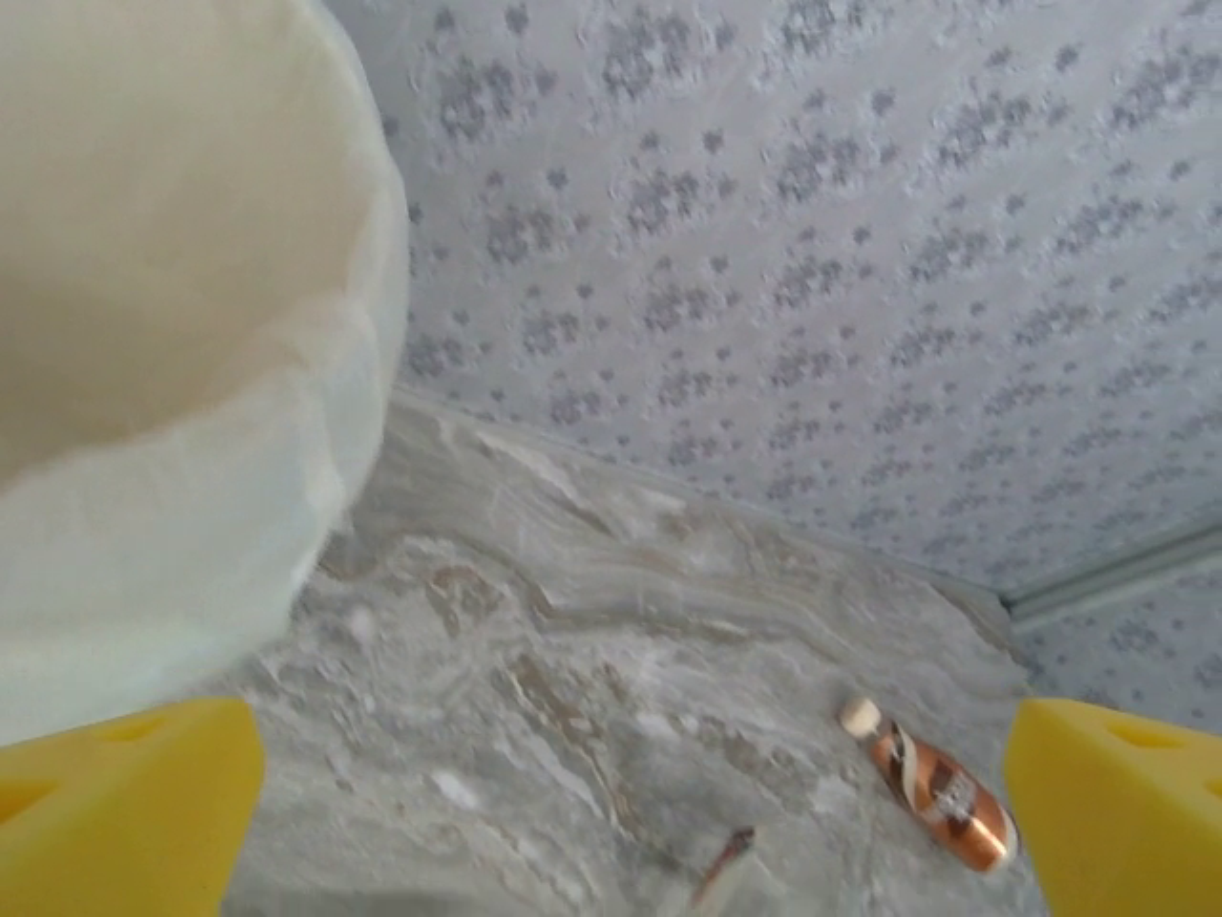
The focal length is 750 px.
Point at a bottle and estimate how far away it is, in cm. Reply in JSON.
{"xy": [930, 784], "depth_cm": 60.1}
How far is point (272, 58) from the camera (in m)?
0.232
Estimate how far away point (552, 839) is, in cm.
45.3
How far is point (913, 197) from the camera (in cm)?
42.9
